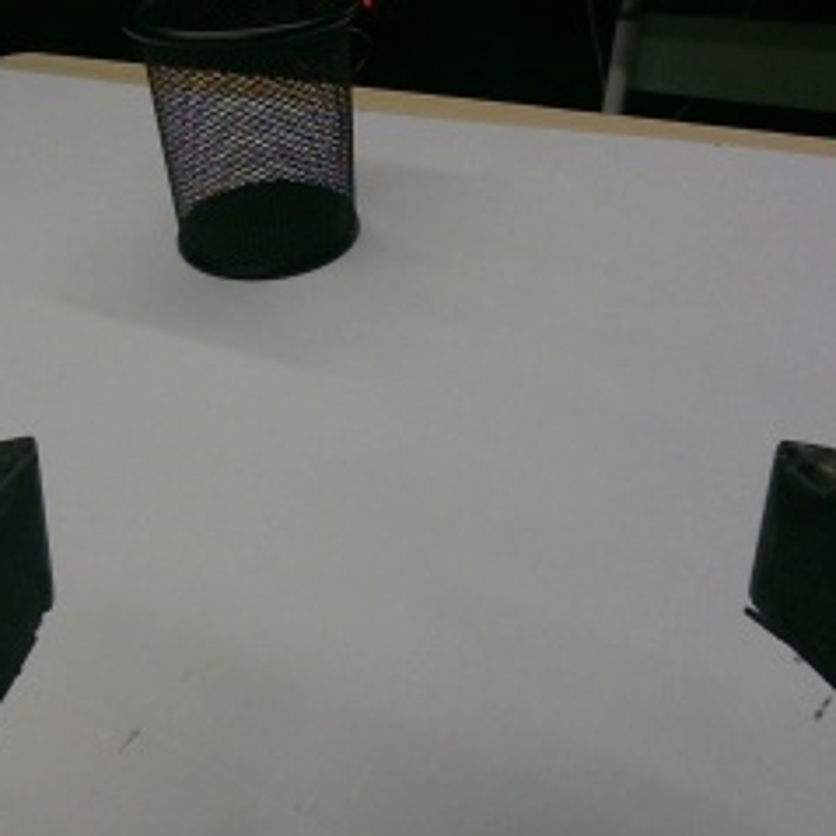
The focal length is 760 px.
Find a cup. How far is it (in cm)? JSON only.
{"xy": [246, 61], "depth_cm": 26.2}
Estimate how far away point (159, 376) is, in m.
0.275
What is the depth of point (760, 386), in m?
0.250
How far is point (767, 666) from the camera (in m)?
0.177
